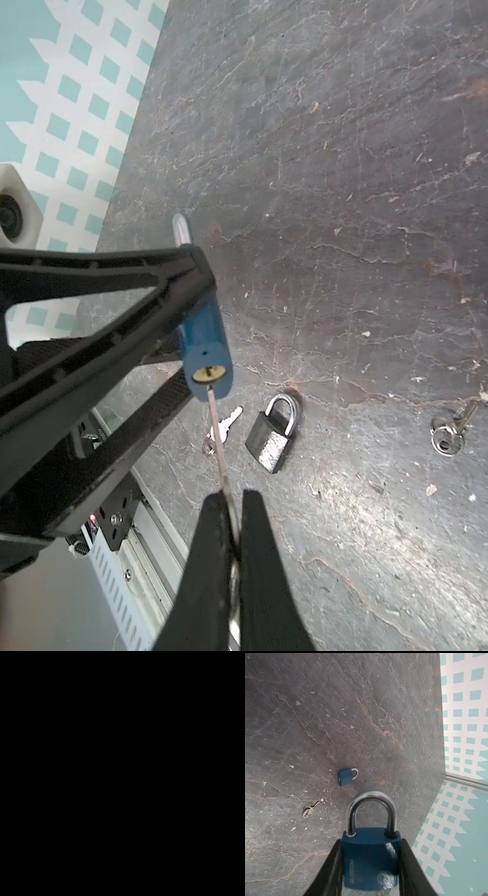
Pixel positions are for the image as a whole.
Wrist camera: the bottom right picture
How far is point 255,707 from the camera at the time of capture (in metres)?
0.14

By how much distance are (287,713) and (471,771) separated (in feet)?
2.60

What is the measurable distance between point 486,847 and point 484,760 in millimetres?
334

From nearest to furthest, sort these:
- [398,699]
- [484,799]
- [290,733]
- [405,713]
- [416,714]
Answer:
[290,733] < [398,699] < [405,713] < [416,714] < [484,799]

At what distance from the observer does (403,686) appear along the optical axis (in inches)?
11.97

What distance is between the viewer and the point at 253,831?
0.565 feet

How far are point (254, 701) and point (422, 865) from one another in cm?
72.2

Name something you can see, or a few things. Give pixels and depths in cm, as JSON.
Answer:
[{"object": "blue padlock", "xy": [370, 861], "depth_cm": 8.5}]

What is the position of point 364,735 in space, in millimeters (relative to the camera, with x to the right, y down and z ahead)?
(-3, -71, 259)

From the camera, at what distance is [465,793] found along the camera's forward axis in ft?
2.27

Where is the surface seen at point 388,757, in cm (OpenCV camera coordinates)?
(5.6, -4.0, 33.1)

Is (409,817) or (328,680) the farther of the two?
(409,817)

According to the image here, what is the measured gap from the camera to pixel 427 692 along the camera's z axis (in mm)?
386

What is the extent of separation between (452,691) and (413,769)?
0.998ft

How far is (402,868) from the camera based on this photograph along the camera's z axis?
78 millimetres

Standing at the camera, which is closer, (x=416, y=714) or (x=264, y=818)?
(x=264, y=818)

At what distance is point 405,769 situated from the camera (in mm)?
405

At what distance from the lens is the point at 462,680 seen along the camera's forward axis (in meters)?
0.43
